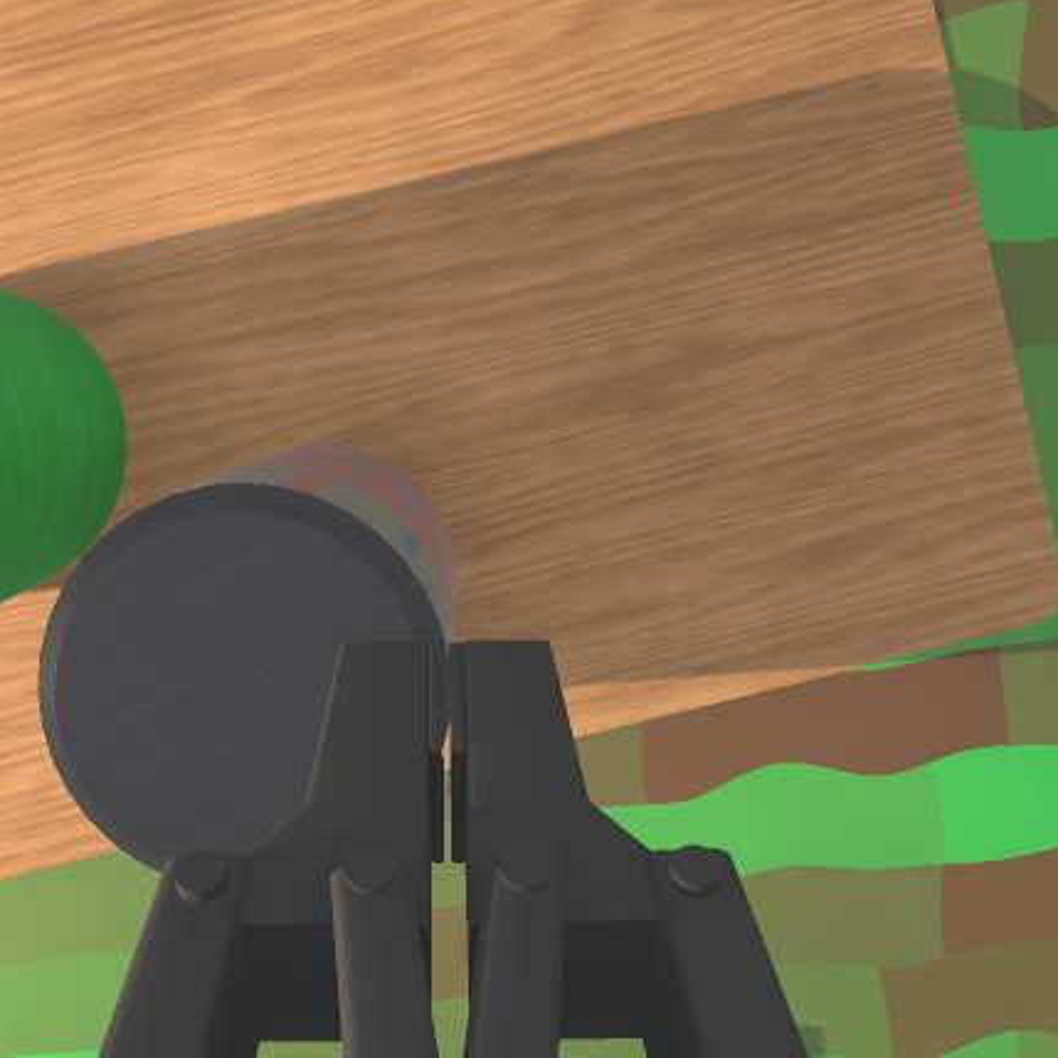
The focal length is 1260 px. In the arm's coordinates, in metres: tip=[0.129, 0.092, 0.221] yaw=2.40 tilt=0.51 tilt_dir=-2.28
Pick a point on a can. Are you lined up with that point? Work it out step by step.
Can: pixel (233, 642)
Where the gripper would land: (454, 525)
Gap right in the image ≈ -0.033 m
Gap up in the image ≈ -0.003 m
Image right, in the arm's axes = (cos(yaw), sin(yaw)) = (cos(2.40), sin(2.40)) = (-0.737, 0.675)
Image up, in the arm's axes = (-sin(yaw), cos(yaw)) = (-0.675, -0.737)
Move = gap right * image right + gap up * image up = -0.033 * (-0.737, 0.675) + (-0.003) * (-0.675, -0.737) = (0.026, -0.020) m
Target = tip + move = (0.129, 0.092) + (0.026, -0.020) = (0.155, 0.072) m
Distance to move = sqrt(0.026^2 + (-0.020)^2) = 0.033 m
Lined up (within 0.02 m)? 0.033 >= 0.02, so no
